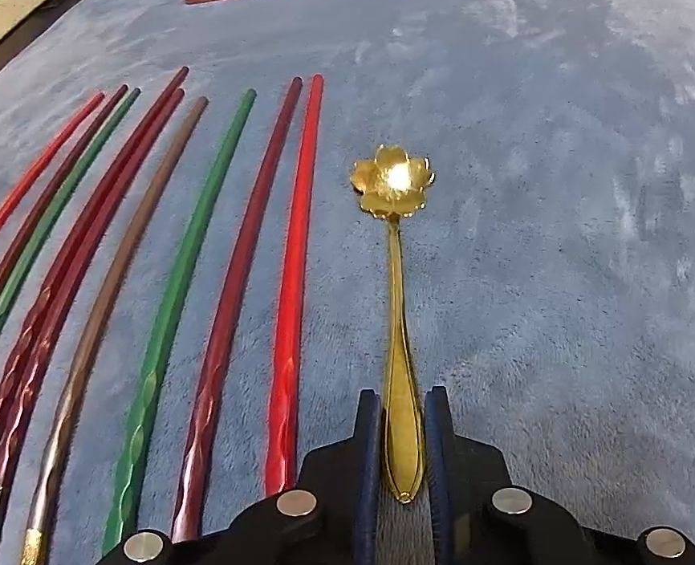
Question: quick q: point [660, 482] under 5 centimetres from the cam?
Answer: No

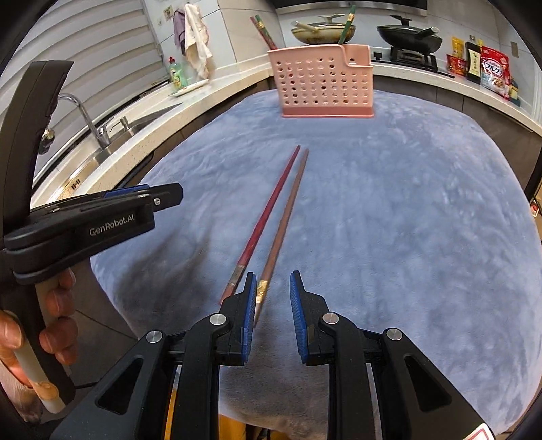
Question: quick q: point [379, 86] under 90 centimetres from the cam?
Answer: Yes

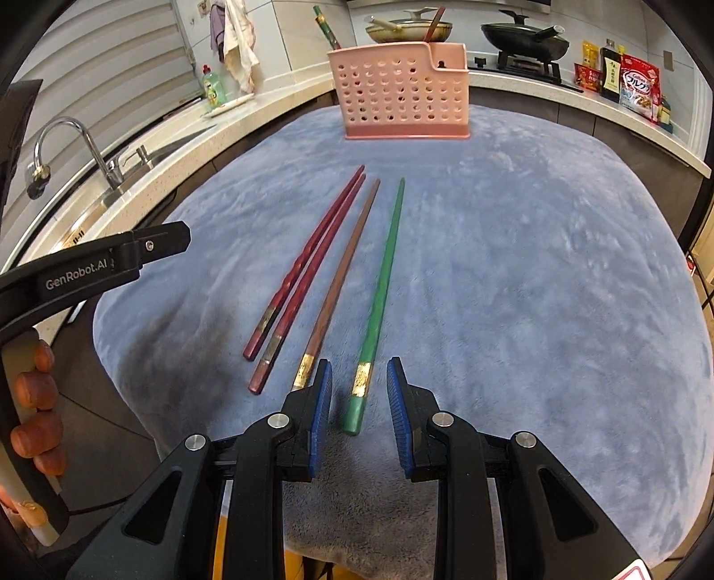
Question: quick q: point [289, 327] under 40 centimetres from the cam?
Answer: Yes

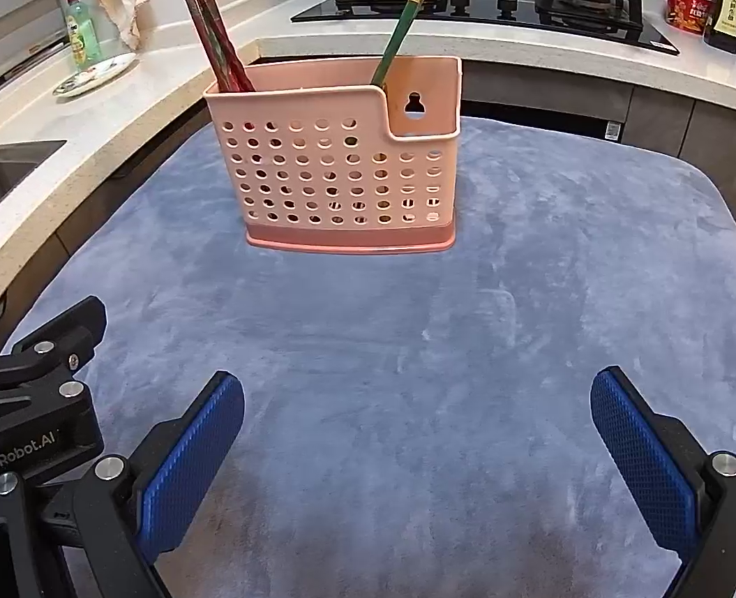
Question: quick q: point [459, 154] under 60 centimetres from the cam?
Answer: Yes

